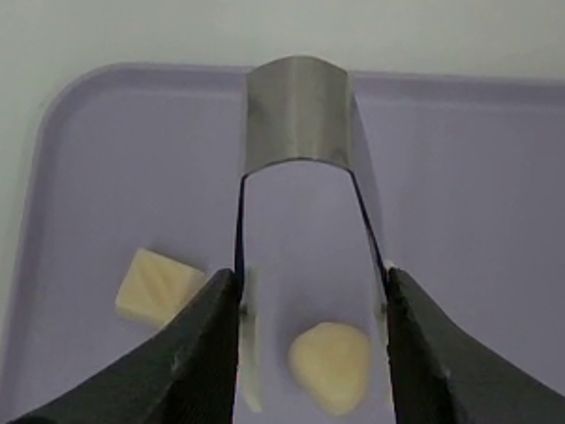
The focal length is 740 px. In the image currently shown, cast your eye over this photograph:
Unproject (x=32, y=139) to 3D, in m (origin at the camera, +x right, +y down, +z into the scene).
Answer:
(-0.105, -0.031, 0.313)

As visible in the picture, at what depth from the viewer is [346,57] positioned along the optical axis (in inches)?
12.44

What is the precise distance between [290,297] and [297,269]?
0.011 m

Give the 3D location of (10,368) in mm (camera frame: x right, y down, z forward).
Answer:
(-103, 59, 284)

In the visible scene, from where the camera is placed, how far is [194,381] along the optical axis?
0.098m

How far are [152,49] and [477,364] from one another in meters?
0.255

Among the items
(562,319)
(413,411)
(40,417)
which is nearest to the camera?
(40,417)

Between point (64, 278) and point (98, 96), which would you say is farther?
point (98, 96)

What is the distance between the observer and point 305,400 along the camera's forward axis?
275 mm

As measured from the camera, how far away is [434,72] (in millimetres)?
312

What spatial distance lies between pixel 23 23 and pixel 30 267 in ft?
0.370

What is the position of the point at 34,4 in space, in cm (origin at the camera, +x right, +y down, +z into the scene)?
(-11.1, -9.3, 33.2)

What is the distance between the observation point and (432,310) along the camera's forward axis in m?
0.126

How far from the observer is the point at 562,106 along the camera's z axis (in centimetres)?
30.1

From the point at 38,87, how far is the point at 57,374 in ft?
0.402

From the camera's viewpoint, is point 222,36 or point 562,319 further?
point 222,36

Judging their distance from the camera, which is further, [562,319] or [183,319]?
[562,319]

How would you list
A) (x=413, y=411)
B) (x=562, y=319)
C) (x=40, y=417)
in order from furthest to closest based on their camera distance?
1. (x=562, y=319)
2. (x=413, y=411)
3. (x=40, y=417)

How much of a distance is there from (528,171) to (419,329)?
7.87 inches

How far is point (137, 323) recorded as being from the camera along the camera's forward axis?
0.286 metres

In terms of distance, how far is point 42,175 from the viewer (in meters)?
0.303

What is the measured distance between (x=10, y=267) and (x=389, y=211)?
6.00 inches

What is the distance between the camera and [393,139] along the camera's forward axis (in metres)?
0.301
